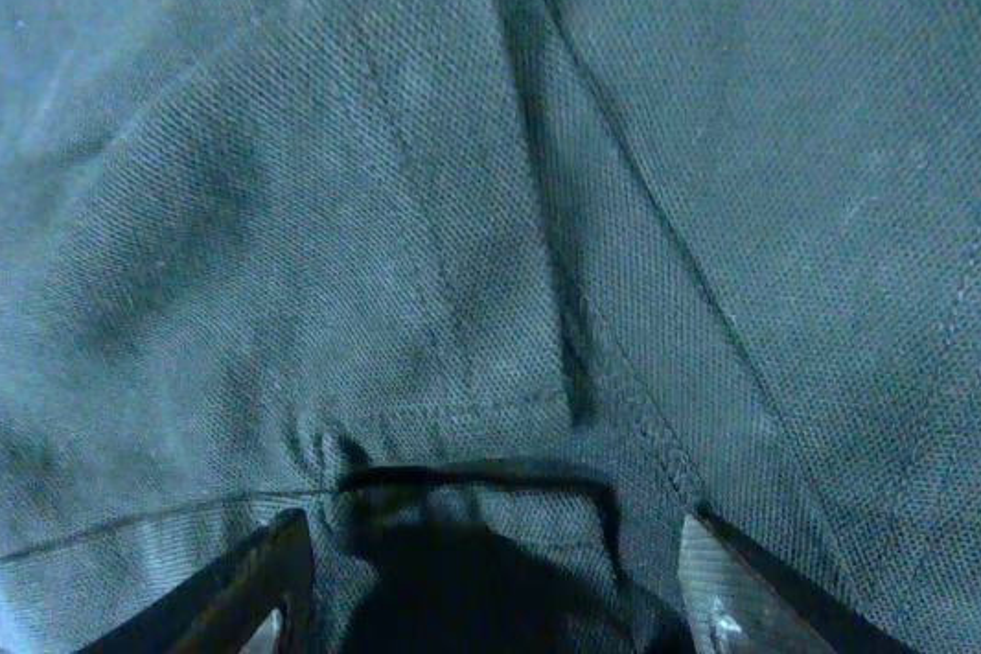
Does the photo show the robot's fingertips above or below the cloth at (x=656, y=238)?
Below
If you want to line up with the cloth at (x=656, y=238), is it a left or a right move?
Right
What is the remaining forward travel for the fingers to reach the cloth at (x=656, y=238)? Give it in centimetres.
Approx. 1.5 cm
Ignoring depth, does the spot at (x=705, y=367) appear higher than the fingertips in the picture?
Yes
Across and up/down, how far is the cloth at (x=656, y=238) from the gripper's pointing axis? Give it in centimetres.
2.2 cm to the right, then 4.5 cm up
